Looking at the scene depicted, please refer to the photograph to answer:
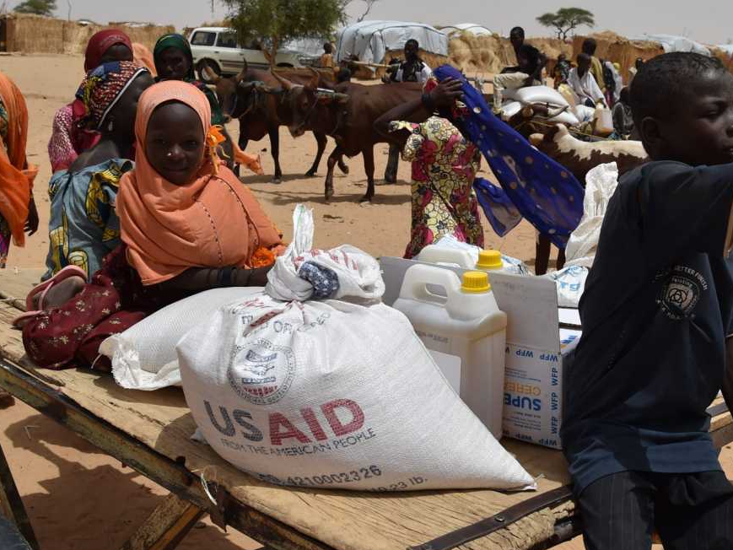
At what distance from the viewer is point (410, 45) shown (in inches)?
598

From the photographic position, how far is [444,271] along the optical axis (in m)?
2.22

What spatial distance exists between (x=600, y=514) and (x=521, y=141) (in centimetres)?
371

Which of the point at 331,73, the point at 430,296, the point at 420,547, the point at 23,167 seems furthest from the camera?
the point at 331,73

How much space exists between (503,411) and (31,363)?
1.41 m

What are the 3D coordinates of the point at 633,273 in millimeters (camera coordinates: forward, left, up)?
(1916, -578, 3)

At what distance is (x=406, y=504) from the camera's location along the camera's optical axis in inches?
73.1

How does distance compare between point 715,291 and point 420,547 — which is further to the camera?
point 715,291

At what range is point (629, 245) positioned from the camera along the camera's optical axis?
74.9 inches

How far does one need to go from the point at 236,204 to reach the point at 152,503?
1967 mm

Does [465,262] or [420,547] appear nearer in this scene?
[420,547]

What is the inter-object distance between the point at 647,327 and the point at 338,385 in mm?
693

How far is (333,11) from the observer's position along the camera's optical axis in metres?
34.1

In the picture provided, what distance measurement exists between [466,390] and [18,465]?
3.37 m

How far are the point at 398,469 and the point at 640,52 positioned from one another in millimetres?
34801

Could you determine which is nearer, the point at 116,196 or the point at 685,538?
the point at 685,538

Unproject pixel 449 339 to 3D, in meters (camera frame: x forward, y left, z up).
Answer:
(2.13, -0.20, -0.15)

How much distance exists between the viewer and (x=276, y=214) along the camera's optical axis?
11.4 metres

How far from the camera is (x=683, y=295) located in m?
1.91

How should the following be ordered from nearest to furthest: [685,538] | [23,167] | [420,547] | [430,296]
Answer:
[420,547], [685,538], [430,296], [23,167]

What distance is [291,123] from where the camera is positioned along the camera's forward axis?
13.1m

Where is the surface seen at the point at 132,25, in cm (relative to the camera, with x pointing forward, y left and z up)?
(4169, 1064, 1136)

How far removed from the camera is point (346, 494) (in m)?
1.91
